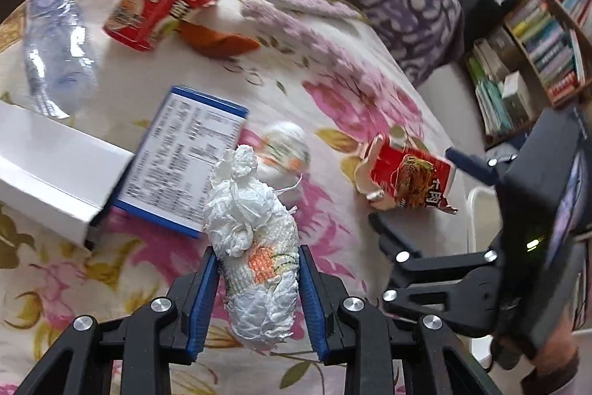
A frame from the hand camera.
how far away is the floral bedspread seen at x=46, y=314 from the blue-edged box seen at x=185, y=158
(in cm) Leave out the unit.
14.5

open gripper how much for the crumpled white paper wad seen at x=252, y=232? (in cm) Leave out the unit.
3.4

Compare the depth of the blue-edged box seen at x=185, y=158 and the crumpled white paper wad seen at x=252, y=232. Which is farther?
blue-edged box

The red noodle cup seen at x=161, y=6 or the white box seen at x=46, y=171, which one's closer?
white box

